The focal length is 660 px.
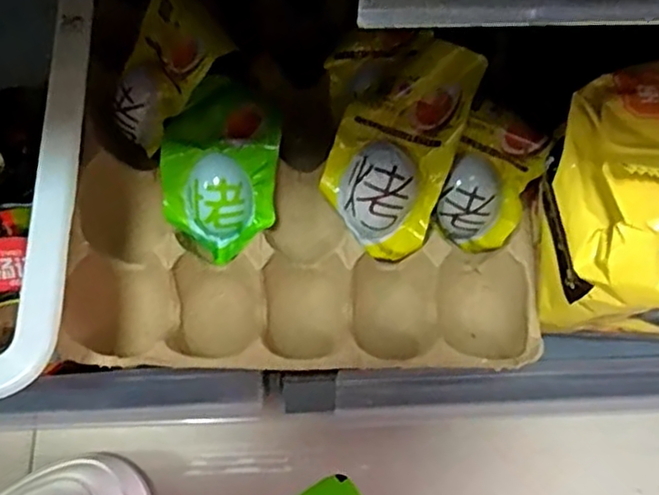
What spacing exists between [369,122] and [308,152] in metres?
0.073

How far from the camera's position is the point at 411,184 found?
1.330 ft

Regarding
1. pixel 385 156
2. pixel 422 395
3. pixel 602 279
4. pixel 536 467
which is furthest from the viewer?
pixel 536 467

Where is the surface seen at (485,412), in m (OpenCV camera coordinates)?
(0.108, 0.115, 0.457)

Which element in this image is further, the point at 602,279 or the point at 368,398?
the point at 368,398

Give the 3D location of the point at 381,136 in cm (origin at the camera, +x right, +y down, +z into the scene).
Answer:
(3.3, -7.0, 41.4)

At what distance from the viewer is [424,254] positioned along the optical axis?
0.410 metres

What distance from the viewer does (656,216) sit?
0.991 ft

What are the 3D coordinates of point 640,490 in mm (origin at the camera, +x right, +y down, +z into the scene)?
(264, 206, 559)

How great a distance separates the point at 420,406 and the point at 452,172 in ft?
0.523

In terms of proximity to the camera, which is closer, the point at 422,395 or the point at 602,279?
the point at 602,279

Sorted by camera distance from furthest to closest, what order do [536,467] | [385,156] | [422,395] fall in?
1. [536,467]
2. [422,395]
3. [385,156]

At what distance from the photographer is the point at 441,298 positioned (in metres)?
0.442

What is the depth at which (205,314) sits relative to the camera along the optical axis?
432mm

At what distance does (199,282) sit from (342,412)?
0.427 ft

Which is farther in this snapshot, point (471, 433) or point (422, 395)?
point (471, 433)

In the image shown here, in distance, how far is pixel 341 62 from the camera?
1.452 ft

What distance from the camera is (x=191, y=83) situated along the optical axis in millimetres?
413

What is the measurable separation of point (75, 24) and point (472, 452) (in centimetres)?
45.0

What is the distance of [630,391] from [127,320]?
34.0cm

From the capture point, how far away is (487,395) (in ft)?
1.452

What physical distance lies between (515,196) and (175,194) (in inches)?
8.72

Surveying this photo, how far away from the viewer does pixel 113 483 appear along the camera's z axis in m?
0.501
